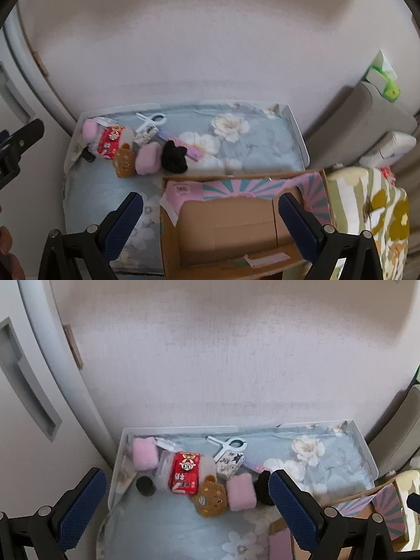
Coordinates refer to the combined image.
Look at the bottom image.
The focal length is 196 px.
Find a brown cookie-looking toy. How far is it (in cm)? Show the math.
Position in the image: (210, 497)
Edge pixels: (196, 511), (224, 485)
Span in the image = √((224 − 196)² + (511 − 485)²) = 38 px
Actual span ≈ 7.4 cm
Depth = focal length × actual span ÷ span in the image = 196 × 7.4 ÷ 38 = 38.2 cm
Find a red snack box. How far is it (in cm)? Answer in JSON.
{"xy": [184, 477], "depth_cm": 39.3}
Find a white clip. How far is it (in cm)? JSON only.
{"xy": [228, 444], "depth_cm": 45.6}
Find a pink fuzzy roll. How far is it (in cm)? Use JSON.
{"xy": [241, 492], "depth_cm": 36.5}
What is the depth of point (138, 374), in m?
0.34
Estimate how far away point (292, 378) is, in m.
0.35
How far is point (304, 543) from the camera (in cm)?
6.2
